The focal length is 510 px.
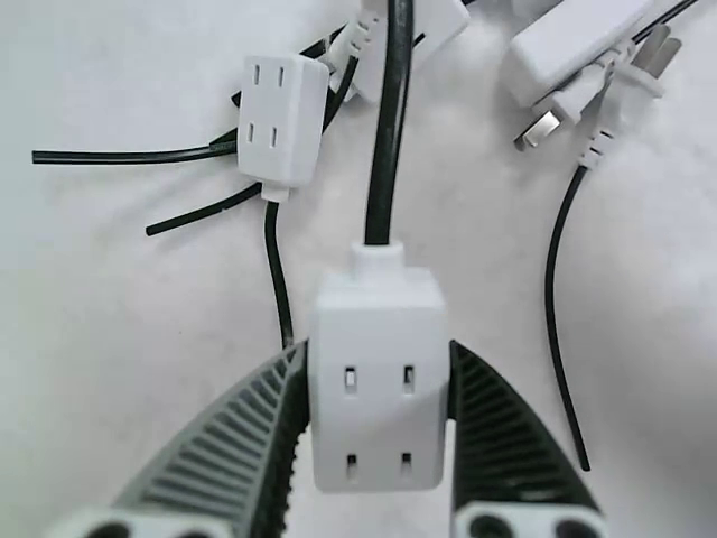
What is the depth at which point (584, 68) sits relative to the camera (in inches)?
6.82

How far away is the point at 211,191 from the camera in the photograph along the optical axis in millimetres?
208

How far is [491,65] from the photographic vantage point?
0.613 ft

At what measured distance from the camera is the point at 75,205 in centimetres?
21.7

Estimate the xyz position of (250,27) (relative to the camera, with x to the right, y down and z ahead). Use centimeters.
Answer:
(-3.7, -8.9, 19.5)

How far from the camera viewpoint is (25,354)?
23.4cm

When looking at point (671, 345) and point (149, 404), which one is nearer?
point (671, 345)

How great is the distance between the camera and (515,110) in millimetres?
189

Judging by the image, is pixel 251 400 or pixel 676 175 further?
pixel 676 175

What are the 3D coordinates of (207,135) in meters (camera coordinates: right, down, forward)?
(-0.056, -0.051, 0.204)

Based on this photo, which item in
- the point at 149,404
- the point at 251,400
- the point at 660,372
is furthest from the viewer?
the point at 149,404

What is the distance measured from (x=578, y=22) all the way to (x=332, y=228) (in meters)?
0.110

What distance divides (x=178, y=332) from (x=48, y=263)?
6.5cm

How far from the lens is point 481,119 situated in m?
0.191

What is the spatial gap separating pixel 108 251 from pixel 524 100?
0.177 meters

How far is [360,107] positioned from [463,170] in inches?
1.82

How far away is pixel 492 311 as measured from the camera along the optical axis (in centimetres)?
20.4

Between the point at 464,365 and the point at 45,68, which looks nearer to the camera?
the point at 464,365

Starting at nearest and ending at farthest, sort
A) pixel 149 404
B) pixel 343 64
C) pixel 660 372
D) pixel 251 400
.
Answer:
1. pixel 251 400
2. pixel 343 64
3. pixel 660 372
4. pixel 149 404

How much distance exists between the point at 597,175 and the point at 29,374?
25.8 centimetres

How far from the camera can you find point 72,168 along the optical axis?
0.214m

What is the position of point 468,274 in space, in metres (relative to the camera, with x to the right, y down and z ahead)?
(0.048, 0.005, 0.202)

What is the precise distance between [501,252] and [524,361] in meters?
0.045
